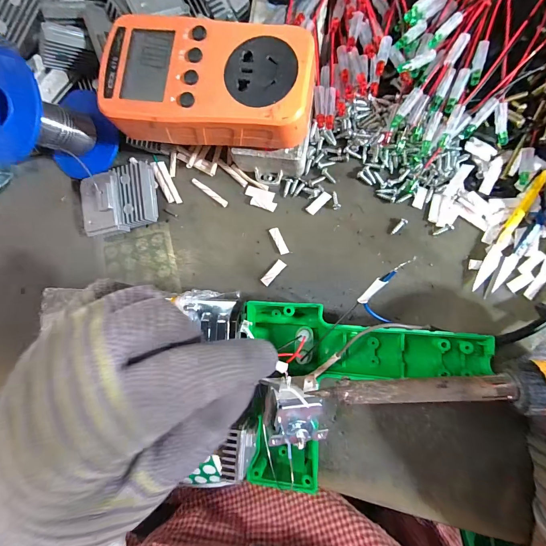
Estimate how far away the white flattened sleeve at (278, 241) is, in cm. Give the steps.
Opposite edges: (272, 228), (285, 254)
Real size ≈ 2.2 cm
Apparent size = sqrt((285 - 272)^2 + (254 - 228)^2) = 29 px
Focal length ≈ 300 px
Depth = focal length * real size / apparent size = 300 * 2.2 / 29 = 22.8 cm
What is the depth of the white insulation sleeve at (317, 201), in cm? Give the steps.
Opposite edges: (308, 213), (329, 193)
Real size ≈ 2.2 cm
Apparent size = sqrt((329 - 308)^2 + (213 - 193)^2) = 29 px
Depth = focal length * real size / apparent size = 300 * 2.2 / 29 = 22.8 cm
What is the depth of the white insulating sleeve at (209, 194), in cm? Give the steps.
Opposite edges: (191, 179), (227, 205)
Real size ≈ 3.5 cm
Apparent size = sqrt((227 - 191)^2 + (205 - 179)^2) = 44 px
Depth = focal length * real size / apparent size = 300 * 3.5 / 44 = 23.9 cm
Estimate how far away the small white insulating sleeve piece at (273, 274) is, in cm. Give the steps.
Opposite edges: (283, 261), (263, 284)
Real size ≈ 2.3 cm
Apparent size = sqrt((283 - 263)^2 + (284 - 261)^2) = 30 px
Depth = focal length * real size / apparent size = 300 * 2.3 / 30 = 23.0 cm
